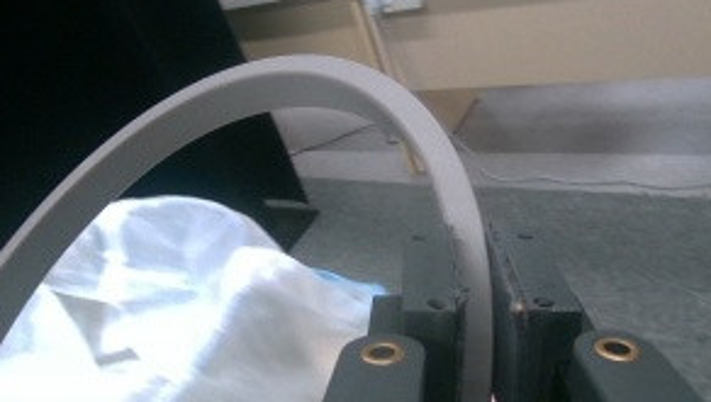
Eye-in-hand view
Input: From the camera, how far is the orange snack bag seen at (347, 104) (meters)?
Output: Not found
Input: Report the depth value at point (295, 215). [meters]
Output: About 1.93 m
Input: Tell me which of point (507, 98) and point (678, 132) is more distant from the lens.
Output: Point (507, 98)
